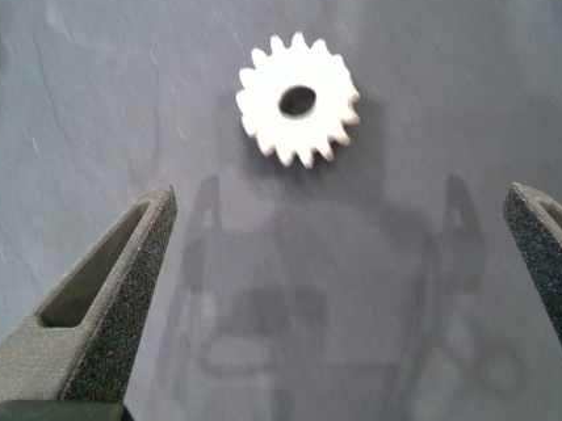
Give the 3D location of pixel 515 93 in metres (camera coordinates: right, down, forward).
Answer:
(0.095, -0.047, 0.168)

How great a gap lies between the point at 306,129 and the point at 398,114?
0.043m

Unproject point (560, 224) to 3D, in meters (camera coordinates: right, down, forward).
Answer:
(0.069, 0.004, 0.101)

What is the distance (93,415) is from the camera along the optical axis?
63 millimetres

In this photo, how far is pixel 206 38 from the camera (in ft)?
0.568

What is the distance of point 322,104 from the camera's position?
15.6 cm

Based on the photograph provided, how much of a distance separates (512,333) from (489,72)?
4.59 inches

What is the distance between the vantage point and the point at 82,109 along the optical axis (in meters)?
0.183

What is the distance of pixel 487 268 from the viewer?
0.603ft

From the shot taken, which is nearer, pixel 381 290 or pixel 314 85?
pixel 314 85

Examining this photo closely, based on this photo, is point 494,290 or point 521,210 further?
point 494,290

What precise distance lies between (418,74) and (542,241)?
0.307 ft

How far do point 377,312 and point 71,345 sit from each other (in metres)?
0.145

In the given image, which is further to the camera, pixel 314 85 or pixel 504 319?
pixel 504 319

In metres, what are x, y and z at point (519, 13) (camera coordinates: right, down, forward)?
(0.093, -0.077, 0.162)

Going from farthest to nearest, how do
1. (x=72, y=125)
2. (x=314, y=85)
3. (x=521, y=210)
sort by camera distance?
1. (x=72, y=125)
2. (x=314, y=85)
3. (x=521, y=210)

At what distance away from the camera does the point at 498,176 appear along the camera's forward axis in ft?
0.574

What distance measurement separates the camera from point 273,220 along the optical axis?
187 mm

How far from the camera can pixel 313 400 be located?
20.4 cm

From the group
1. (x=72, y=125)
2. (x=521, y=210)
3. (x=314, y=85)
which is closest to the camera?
(x=521, y=210)

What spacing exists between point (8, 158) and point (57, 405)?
161mm

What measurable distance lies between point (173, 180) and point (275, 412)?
12.2cm

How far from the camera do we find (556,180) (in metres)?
0.173
